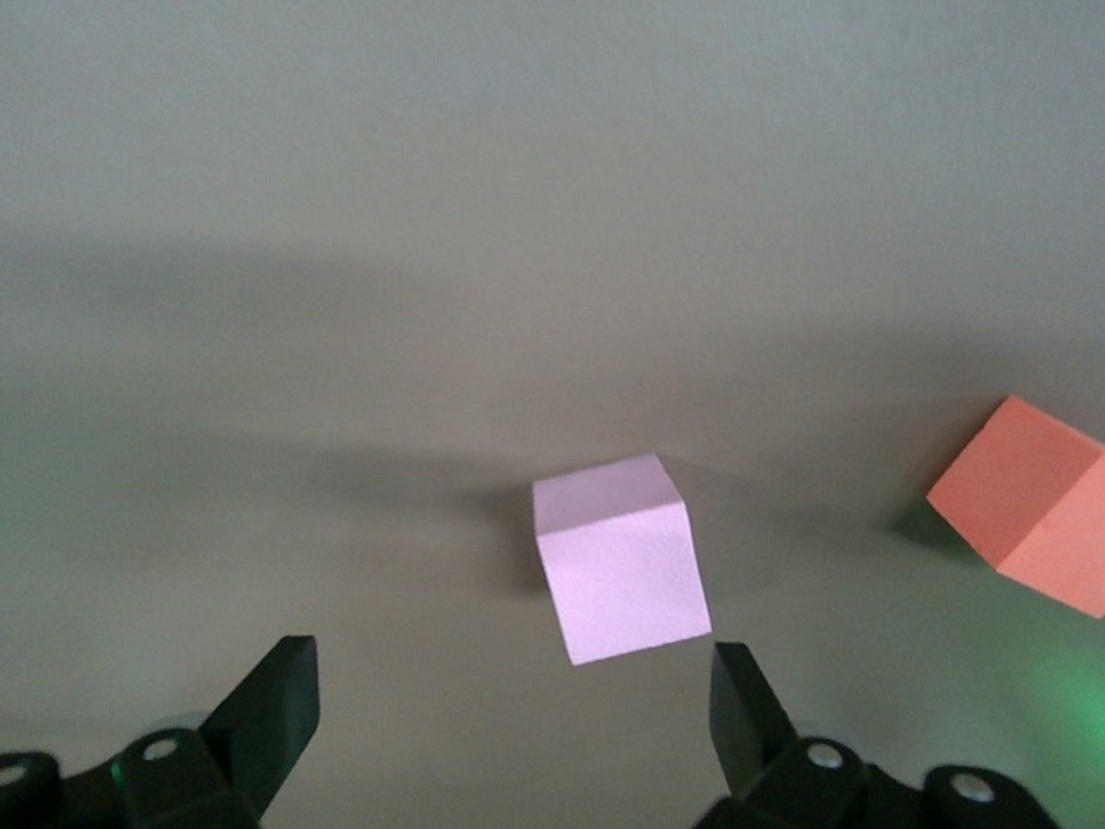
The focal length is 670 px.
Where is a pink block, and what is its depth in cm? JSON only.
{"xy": [622, 556], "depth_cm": 25.6}
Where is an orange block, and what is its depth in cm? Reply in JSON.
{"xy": [1033, 506], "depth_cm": 27.2}
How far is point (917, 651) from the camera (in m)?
0.360
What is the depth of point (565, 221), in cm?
26.9
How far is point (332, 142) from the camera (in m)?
0.256
